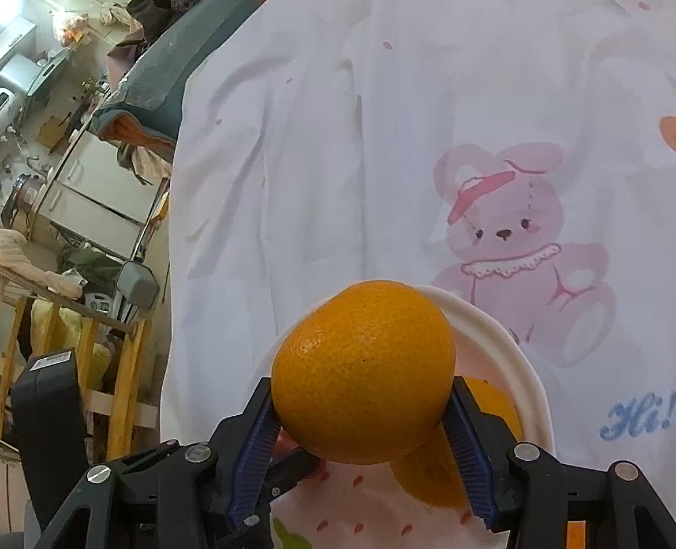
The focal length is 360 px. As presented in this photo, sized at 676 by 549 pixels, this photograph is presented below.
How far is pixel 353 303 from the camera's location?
0.108m

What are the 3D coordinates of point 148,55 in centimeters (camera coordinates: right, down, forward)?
(-26.8, -30.7, 37.6)

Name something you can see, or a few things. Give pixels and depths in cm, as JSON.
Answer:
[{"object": "big orange", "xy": [363, 372], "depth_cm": 9.4}]

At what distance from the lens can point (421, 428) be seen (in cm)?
9.7

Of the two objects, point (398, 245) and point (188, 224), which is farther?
point (188, 224)

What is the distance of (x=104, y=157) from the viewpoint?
199.7 cm

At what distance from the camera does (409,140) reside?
0.845ft

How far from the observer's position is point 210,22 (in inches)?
17.81

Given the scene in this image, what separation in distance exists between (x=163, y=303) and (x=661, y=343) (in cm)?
182.4

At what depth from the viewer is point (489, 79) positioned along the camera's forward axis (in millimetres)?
234

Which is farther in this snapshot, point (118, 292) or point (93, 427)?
point (118, 292)

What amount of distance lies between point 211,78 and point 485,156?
37.5 centimetres

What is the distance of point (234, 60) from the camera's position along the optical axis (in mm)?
414

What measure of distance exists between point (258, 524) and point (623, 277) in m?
0.203

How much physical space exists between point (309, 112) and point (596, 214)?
0.972 feet

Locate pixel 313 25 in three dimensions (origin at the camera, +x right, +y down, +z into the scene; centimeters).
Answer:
(-4.3, -37.4, 43.7)

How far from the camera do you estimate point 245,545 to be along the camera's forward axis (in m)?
0.107

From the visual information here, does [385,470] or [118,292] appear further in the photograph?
[118,292]
